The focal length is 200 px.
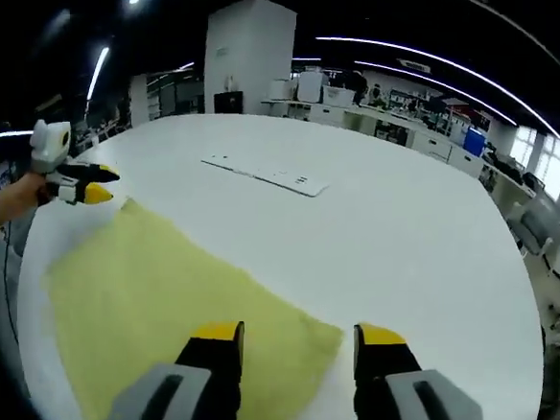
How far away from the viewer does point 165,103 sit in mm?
4730

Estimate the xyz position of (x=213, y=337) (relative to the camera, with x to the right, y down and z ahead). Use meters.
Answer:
(-0.034, 0.061, 0.081)

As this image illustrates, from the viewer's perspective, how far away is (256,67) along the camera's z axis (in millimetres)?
2358

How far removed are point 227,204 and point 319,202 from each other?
0.432ft

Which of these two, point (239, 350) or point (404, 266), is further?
point (404, 266)

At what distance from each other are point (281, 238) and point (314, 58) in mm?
6699

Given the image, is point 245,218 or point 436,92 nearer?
point 245,218

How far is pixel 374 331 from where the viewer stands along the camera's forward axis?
3.23 inches

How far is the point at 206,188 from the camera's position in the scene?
1.061 feet

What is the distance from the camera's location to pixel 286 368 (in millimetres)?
106

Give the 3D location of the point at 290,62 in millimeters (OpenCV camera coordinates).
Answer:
(109, -2462, 2716)

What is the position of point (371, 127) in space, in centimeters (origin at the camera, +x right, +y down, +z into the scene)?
(190.2, -182.5, 376.4)

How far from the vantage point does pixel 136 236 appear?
217mm

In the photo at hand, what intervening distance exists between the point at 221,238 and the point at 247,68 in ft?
9.502

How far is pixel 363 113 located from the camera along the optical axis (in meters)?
1.851

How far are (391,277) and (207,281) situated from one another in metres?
0.181

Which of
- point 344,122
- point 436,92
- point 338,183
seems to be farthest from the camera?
point 436,92

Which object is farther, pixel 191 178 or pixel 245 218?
pixel 191 178

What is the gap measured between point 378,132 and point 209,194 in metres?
4.778

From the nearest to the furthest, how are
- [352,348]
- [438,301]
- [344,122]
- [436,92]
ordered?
1. [352,348]
2. [438,301]
3. [344,122]
4. [436,92]

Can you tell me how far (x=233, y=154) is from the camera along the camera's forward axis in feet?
1.494

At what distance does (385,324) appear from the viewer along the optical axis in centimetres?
13.4

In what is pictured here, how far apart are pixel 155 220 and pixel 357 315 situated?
0.892 feet
